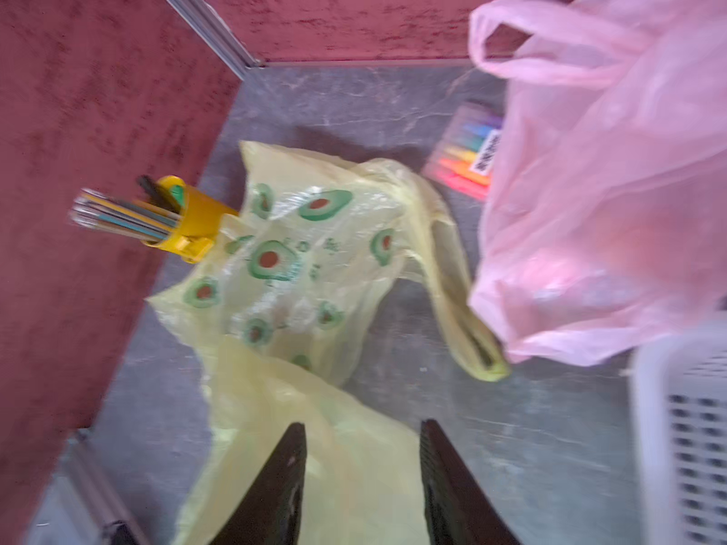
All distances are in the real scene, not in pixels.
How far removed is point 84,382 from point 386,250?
1.998ft

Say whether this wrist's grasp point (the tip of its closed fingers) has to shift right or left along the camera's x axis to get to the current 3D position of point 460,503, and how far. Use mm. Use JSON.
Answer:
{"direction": "right", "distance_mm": 22}

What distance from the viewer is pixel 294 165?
0.356 m

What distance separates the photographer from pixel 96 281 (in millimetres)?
517

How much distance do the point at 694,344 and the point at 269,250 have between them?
37.8 cm

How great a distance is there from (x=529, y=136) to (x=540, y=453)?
9.87 inches

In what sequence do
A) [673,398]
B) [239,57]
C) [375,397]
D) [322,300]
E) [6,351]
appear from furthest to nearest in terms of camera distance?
[239,57] → [6,351] → [322,300] → [375,397] → [673,398]

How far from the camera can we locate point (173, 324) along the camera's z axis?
1.323 ft

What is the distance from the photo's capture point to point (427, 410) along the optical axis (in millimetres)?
316

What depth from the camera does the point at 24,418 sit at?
48.9 centimetres

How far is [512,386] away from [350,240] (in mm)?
215

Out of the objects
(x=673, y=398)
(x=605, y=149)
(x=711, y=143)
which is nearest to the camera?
(x=711, y=143)

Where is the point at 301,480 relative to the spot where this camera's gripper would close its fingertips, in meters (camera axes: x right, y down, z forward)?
(-0.017, 0.009, -0.005)

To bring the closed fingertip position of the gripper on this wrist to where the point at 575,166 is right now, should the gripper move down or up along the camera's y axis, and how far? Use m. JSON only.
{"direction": "up", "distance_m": 0.105}

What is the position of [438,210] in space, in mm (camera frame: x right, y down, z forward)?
(82, -64, 337)

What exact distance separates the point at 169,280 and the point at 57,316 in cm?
16.7

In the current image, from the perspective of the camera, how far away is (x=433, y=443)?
0.086m

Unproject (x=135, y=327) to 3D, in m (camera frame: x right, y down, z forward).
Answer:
(-0.450, 0.100, 0.594)

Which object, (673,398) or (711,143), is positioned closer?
(711,143)

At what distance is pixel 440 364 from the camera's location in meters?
0.322

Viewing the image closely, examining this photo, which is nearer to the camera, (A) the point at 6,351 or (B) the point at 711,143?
(B) the point at 711,143

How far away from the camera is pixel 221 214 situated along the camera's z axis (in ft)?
1.406

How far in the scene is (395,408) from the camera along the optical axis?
12.98 inches

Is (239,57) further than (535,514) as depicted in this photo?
Yes

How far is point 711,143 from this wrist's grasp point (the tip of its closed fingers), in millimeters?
188

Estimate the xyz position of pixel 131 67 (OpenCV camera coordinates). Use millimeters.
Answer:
(-370, -304, 474)

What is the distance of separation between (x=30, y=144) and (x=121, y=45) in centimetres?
18.9
